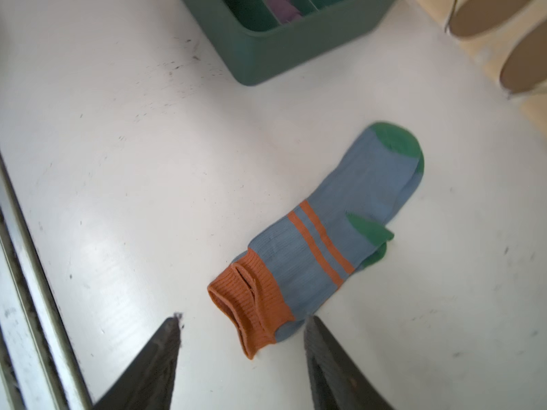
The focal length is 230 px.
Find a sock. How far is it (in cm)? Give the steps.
Position in the image: (298, 261)
Opposite edges: (236, 327), (420, 148)
Size in pixels = √((420 − 236)² + (327 − 148)²) = 257 px
Actual size ≈ 31.1 cm
Depth = focal length × actual size ÷ size in pixels = 230 × 31.1 ÷ 257 = 27.8 cm
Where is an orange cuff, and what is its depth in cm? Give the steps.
Position in the image: (244, 291)
Opposite edges: (228, 316), (278, 286)
Size in pixels = √((278 − 228)² + (316 − 286)²) = 58 px
Actual size ≈ 5.9 cm
Depth = focal length × actual size ÷ size in pixels = 230 × 5.9 ÷ 58 = 23.4 cm
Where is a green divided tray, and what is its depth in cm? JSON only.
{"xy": [262, 47], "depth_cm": 26.2}
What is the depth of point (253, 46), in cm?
25.9
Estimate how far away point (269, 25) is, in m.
0.29
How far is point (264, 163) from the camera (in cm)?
29.6
